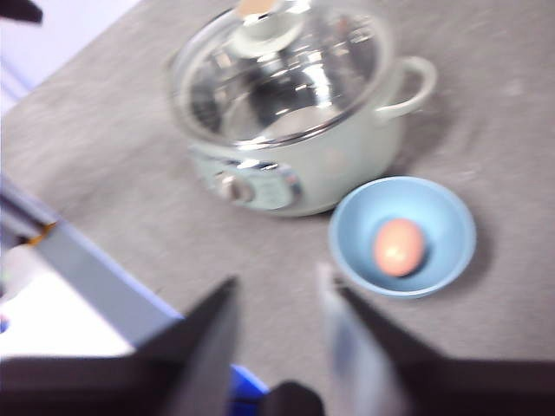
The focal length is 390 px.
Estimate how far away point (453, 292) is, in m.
0.367
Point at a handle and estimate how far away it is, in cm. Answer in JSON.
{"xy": [419, 65], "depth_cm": 36.4}
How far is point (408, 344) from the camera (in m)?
0.086
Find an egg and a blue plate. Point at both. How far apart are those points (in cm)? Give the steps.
Egg: pixel (400, 238), depth ≈ 36.6 cm
Blue plate: pixel (417, 199), depth ≈ 38.6 cm
Difference across the image ≈ 4.3 cm
Depth difference = 38.6 − 36.6 = 2.0 cm
Total distance = √(difference across the image² + depth difference²) = √(4.3² + 2.0²) = 4.7 cm
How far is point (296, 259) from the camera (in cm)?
42.6
